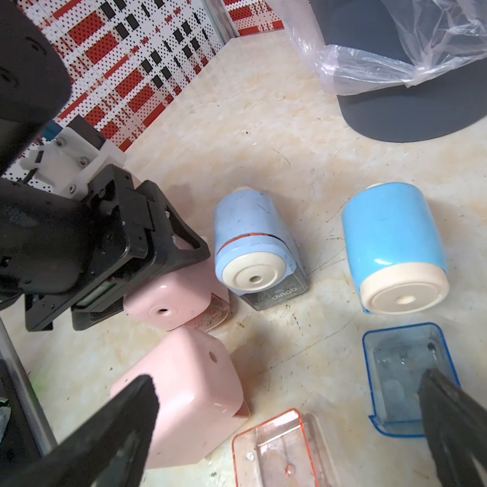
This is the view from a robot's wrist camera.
Question: Are you pointing at the pink sharpener at [175, 301] closely enough that the miss is under 5 cm? True or false?
Answer: false

Question: Where is the loose red tray at [279, 451] relative to my fingertips, in my own frame, in cm? Answer in a sentence.
Answer: Travel 0.5 cm left, 12.7 cm down and 5.0 cm forward.

Question: how much further forward from the gripper tips to the pink sharpener at [175, 301]
(Unit: cm) Tell me briefly.
Answer: 10.8 cm ahead.

